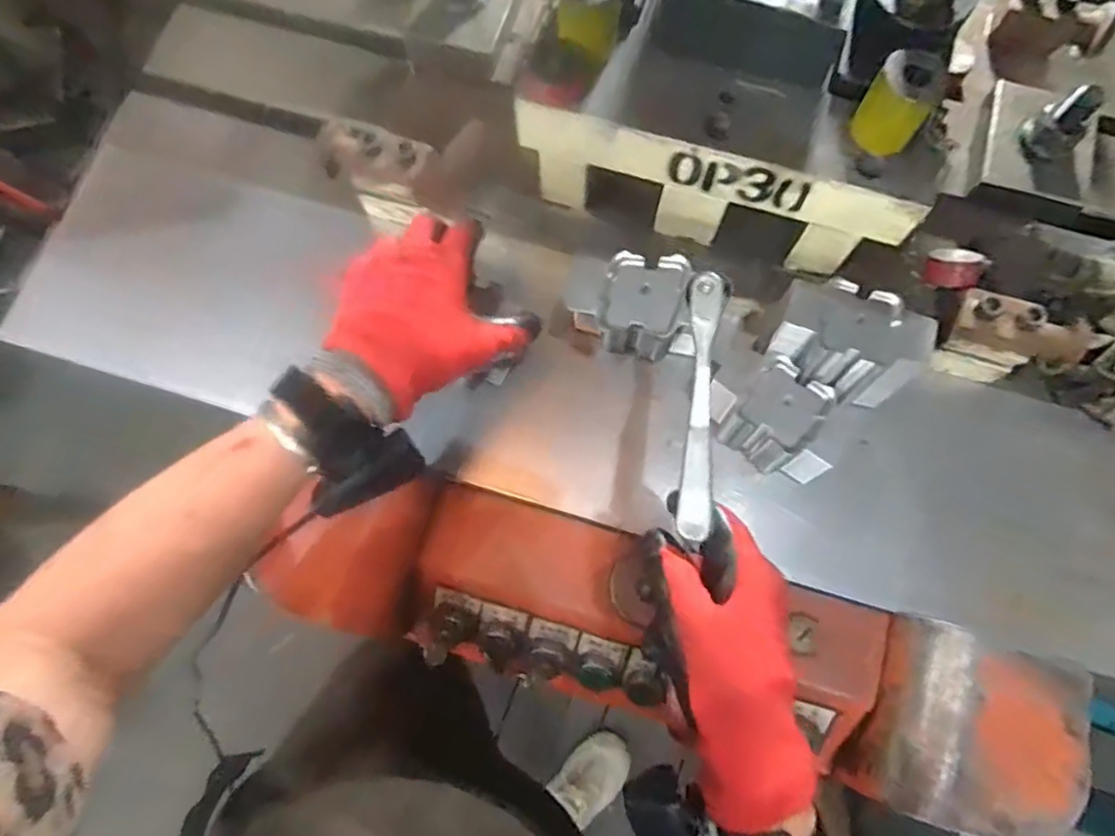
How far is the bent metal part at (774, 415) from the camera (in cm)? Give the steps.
Edges: (821, 383), (755, 470)
Actual size ~ 8.3 cm
Size in pixels = sqrt((821 - 755)**2 + (470 - 383)**2) = 109 px
Focal length ~ 660 px
Distance = focal length * actual size / size in pixels = 660 * 8.3 / 109 = 50.3 cm
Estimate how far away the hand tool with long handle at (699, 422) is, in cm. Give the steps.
Edges: (709, 271), (692, 550)
Actual size ~ 16.2 cm
Size in pixels = sqrt((709 - 692)**2 + (550 - 271)**2) = 280 px
Distance = focal length * actual size / size in pixels = 660 * 16.2 / 280 = 38.2 cm
